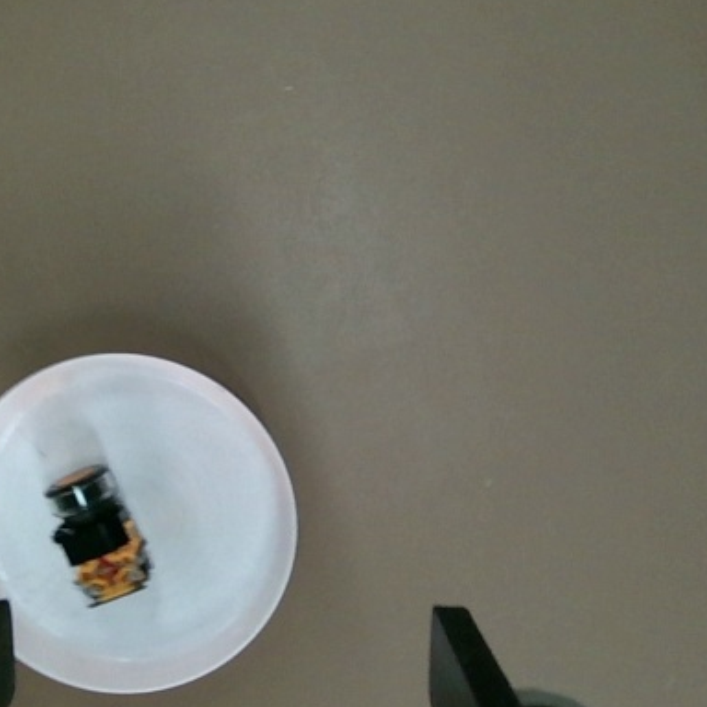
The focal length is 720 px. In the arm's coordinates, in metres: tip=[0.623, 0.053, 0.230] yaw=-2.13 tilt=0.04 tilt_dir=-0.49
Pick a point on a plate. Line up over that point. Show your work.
Plate: at (234, 453)
Where the gripper would land: (252, 447)
Offset right in the picture ≈ -0.010 m
Offset up in the picture ≈ -0.004 m
Picture right, in the arm's axes = (cos(yaw), sin(yaw)) = (cos(-2.13), sin(-2.13)) = (-0.531, -0.848)
Picture up, in the arm's axes = (-sin(yaw), cos(yaw)) = (0.848, -0.531)
Move = offset right × picture right + offset up × picture up = -0.010 × (-0.531, -0.848) + (-0.004) × (0.848, -0.531) = (0.002, 0.011) m
Target = tip + move = (0.623, 0.053) + (0.002, 0.011) = (0.625, 0.064) m
Length of the move = √(0.002² + 0.011²) = 0.011 m
Lined up already (within 0.02 m)? 0.011 < 0.02, so yes
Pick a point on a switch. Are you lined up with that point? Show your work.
Switch: at (96, 536)
Where the gripper would land: (252, 447)
Offset right in the picture ≈ -0.079 m
Offset up in the picture ≈ -0.041 m
Picture right, in the arm's axes = (cos(yaw), sin(yaw)) = (cos(-2.13), sin(-2.13)) = (-0.531, -0.848)
Picture up, in the arm's axes = (-sin(yaw), cos(yaw)) = (0.848, -0.531)
Move = offset right × picture right + offset up × picture up = -0.079 × (-0.531, -0.848) + (-0.041) × (0.848, -0.531) = (0.007, 0.089) m
Target = tip + move = (0.623, 0.053) + (0.007, 0.089) = (0.630, 0.142) m
Length of the move = √(0.007² + 0.089²) = 0.089 m
Lined up (within 0.02 m)? 0.089 ≥ 0.02, so no
